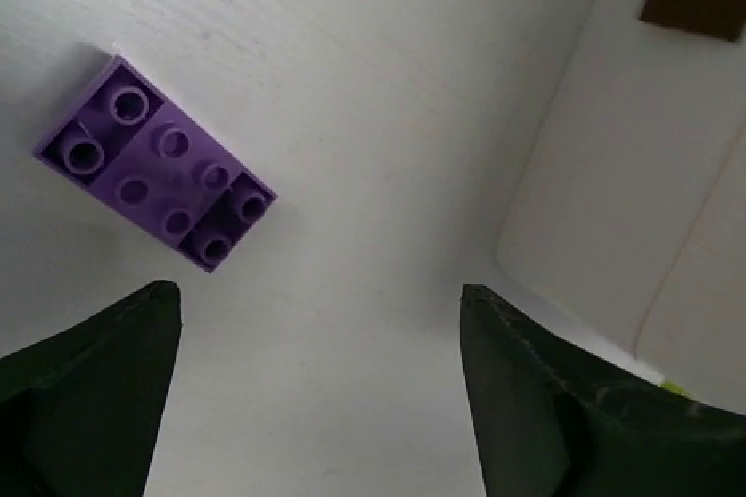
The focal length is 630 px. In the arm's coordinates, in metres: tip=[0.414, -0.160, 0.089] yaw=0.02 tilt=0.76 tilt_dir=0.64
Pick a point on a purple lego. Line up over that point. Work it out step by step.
Purple lego: pixel (130, 147)
Going straight down, the gripper lands at: (220, 224)
Offset right in the image ≈ -0.022 m
Offset up in the image ≈ 0.028 m
Image right, in the arm's axes = (cos(yaw), sin(yaw)) = (cos(0.02), sin(0.02)) = (1.000, 0.020)
Image up, in the arm's axes = (-sin(yaw), cos(yaw)) = (-0.020, 1.000)
Move = offset right × image right + offset up × image up = -0.022 × (1.000, 0.020) + 0.028 × (-0.020, 1.000) = (-0.023, 0.028) m
Goal = tip + move = (0.414, -0.160) + (-0.023, 0.028) = (0.391, -0.132) m
Length of the move = √((-0.023)² + 0.028²) = 0.036 m
Lined up to begin with (within 0.02 m)? 0.036 ≥ 0.02, so no
